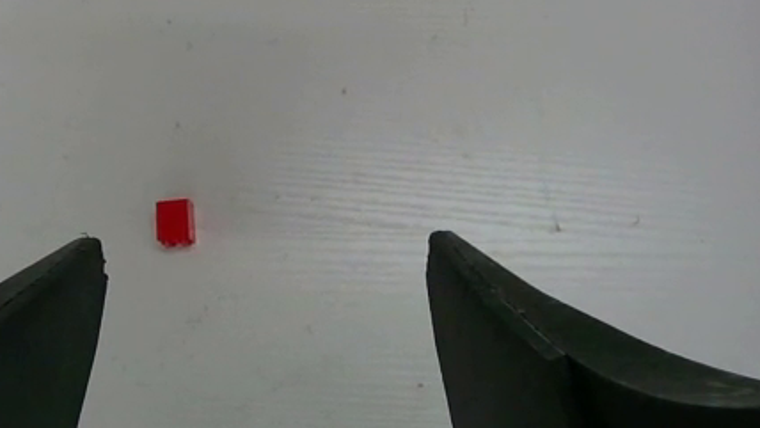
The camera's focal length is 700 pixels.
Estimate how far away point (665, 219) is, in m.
0.334
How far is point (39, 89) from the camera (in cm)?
37.4
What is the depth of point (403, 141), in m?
0.353
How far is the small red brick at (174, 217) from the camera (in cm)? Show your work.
Physical span ≈ 2.3 cm
Edge pixels: (174, 199), (174, 247)
Span in pixels = 247 − 199 = 48 px
Depth = focal length × physical span / span in pixels = 700 × 2.3 / 48 = 33.5 cm
